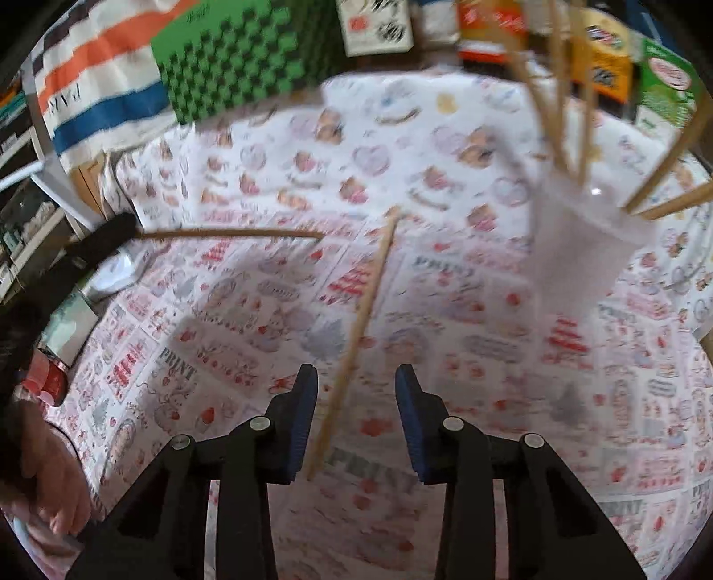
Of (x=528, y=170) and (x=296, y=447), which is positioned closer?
(x=296, y=447)

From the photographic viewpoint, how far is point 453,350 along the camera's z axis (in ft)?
0.559

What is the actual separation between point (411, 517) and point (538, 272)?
19.5cm

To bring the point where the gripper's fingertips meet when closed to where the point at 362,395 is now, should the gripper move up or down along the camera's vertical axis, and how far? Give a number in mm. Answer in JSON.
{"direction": "down", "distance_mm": 21}

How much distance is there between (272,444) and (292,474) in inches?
0.45

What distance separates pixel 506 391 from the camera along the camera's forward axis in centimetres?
14.5

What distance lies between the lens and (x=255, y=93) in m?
0.177

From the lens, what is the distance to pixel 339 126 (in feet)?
0.686

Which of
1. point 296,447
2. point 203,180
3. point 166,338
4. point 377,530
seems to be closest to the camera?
point 296,447

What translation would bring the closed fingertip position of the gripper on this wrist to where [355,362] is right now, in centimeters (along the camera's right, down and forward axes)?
(-0.2, 0.3, 4.5)

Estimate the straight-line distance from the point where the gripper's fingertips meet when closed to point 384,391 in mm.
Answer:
38

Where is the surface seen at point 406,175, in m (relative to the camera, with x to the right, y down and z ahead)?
(0.046, -0.116, 0.231)

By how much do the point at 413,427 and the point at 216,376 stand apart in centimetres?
15.8

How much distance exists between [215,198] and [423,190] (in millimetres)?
277

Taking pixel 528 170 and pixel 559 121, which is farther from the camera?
pixel 528 170

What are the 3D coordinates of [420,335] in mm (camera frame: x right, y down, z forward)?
(44, 24, 181)

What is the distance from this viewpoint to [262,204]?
1.030ft

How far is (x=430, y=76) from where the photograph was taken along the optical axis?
15.2cm

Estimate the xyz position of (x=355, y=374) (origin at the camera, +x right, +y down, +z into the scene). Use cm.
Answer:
(-0.1, 4.7, 16.9)

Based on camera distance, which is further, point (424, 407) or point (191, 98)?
point (191, 98)

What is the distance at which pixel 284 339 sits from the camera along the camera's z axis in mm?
194

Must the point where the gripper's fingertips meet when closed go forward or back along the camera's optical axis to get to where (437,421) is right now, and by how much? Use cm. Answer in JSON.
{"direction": "back", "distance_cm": 5.5}

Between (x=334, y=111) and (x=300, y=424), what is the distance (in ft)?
0.775

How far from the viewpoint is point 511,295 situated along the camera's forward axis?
192mm

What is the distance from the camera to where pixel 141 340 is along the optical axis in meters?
0.209

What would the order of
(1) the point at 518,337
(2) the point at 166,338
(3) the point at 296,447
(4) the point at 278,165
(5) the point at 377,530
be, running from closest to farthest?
1. (3) the point at 296,447
2. (5) the point at 377,530
3. (1) the point at 518,337
4. (2) the point at 166,338
5. (4) the point at 278,165

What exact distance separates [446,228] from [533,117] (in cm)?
14.0
